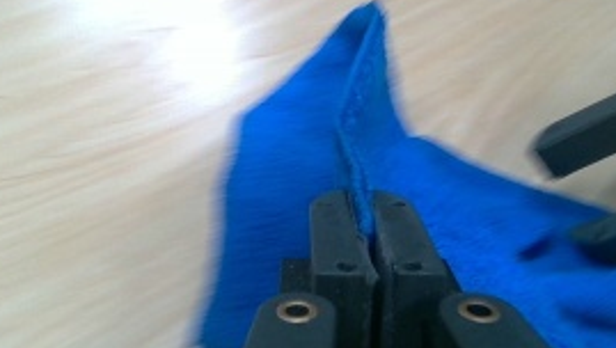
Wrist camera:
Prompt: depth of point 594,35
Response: 12.6 in

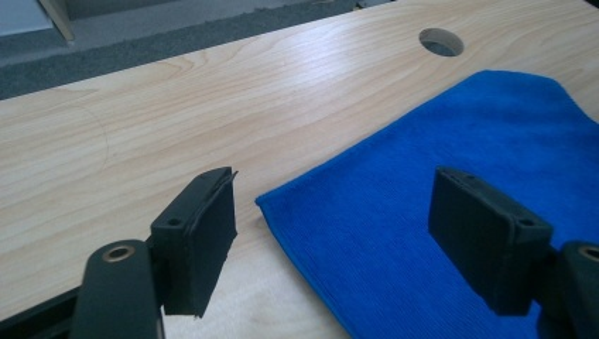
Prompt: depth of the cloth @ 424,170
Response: 9.2 in

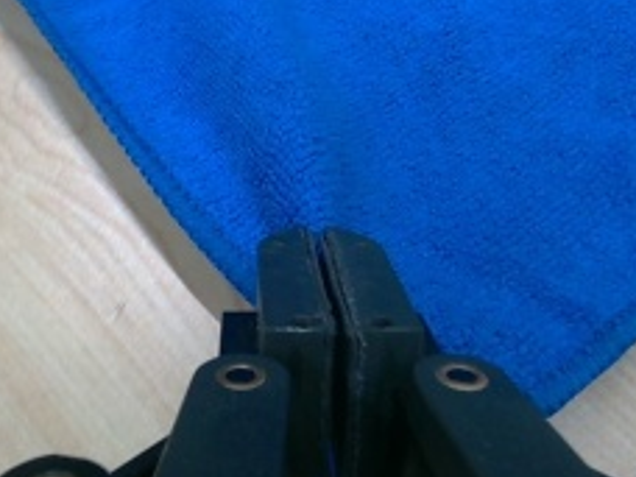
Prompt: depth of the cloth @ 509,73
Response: 6.0 in

